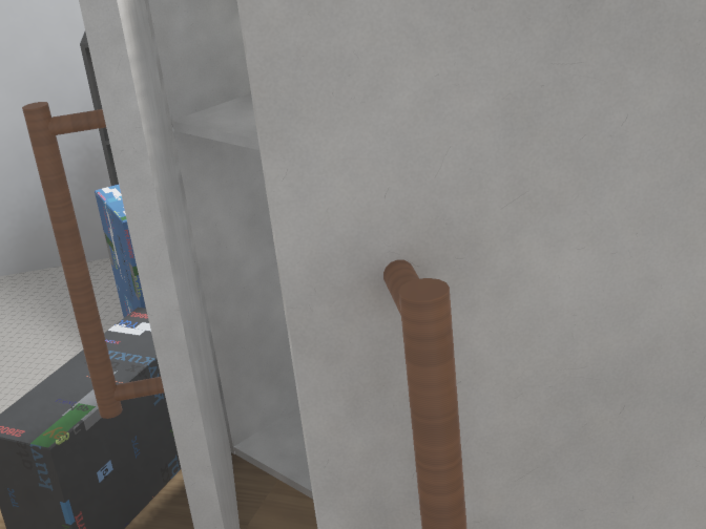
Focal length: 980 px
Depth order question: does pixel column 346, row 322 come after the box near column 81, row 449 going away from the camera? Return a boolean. False
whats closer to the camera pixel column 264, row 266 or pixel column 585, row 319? pixel column 585, row 319
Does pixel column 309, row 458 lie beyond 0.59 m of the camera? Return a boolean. False
